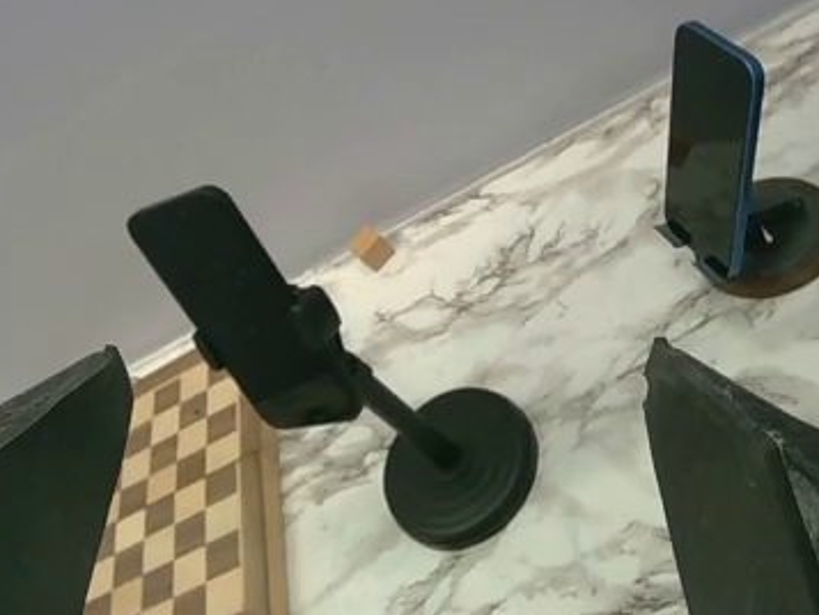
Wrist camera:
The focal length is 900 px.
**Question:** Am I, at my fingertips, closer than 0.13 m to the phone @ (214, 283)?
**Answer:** No

